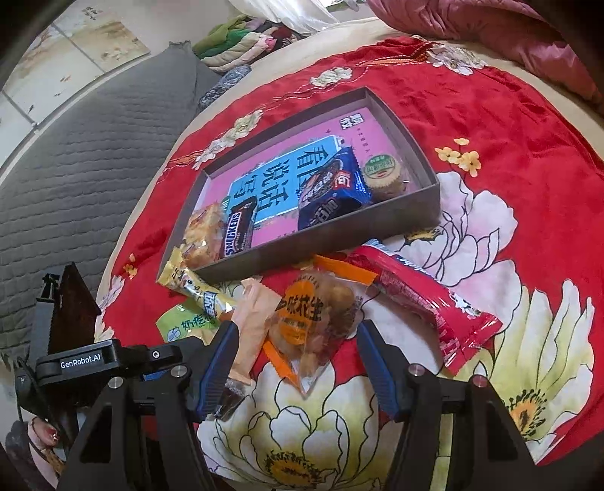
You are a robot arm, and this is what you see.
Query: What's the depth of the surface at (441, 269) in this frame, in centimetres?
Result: 12.7 centimetres.
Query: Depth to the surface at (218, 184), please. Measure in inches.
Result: Roughly 13.8 inches.
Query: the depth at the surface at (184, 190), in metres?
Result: Somewhere near 0.413 metres.
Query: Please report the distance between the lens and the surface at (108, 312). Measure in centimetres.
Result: Looks like 32.4 centimetres.
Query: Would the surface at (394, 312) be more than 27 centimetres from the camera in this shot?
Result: No.
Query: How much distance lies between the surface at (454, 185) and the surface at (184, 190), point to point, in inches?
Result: Close to 17.9 inches.
